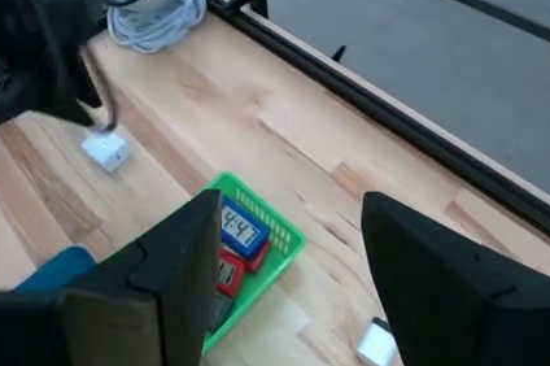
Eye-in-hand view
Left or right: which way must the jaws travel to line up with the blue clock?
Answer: left
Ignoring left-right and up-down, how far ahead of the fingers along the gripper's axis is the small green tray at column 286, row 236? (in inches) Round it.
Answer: 10 inches
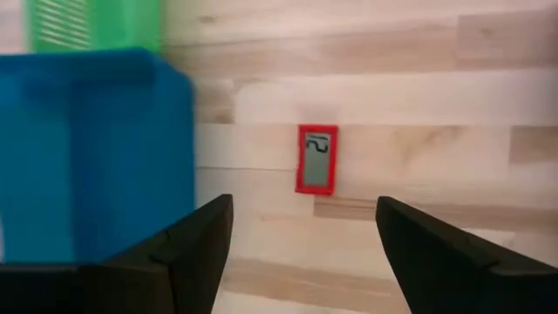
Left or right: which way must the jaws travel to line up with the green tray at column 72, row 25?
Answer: left
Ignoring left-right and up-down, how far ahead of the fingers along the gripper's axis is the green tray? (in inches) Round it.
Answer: 9 inches
